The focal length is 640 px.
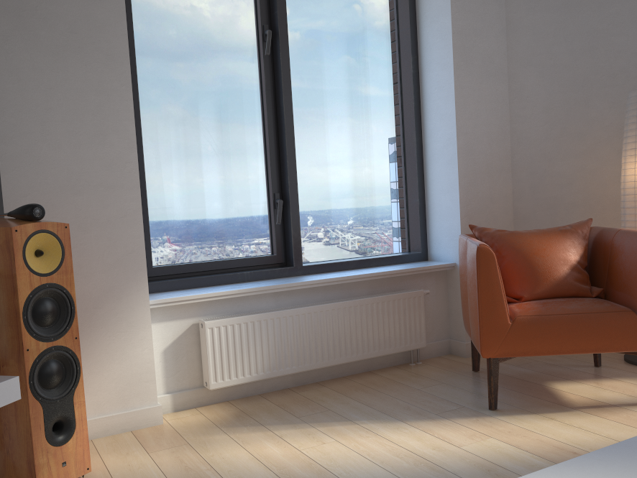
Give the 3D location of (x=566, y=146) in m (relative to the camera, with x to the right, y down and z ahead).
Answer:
(1.58, -0.59, 4.06)

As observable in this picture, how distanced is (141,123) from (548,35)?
257 centimetres

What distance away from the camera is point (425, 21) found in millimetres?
4121

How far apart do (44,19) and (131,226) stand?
983mm

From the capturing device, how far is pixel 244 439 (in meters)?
2.82

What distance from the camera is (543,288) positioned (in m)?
3.16

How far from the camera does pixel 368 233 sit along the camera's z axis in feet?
13.8

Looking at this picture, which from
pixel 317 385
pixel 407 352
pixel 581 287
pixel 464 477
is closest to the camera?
pixel 464 477

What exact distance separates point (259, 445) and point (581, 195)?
2616mm

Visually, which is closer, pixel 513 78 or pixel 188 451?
pixel 188 451

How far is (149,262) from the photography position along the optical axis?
3.48 m

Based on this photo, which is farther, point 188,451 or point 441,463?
point 188,451

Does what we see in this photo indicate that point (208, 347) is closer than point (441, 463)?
No

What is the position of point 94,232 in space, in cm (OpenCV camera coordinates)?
(-103, -3, 295)

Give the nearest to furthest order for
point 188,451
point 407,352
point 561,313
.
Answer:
point 188,451 → point 561,313 → point 407,352

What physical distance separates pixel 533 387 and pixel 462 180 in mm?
1347

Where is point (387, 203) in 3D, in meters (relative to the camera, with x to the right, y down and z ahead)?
(0.46, -0.24, 4.27)

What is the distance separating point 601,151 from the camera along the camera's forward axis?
401 cm

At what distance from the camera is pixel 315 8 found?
3990 mm

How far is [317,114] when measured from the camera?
4011 mm

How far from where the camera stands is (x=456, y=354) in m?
4.08

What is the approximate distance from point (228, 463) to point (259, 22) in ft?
8.20

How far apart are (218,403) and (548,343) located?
1699 millimetres
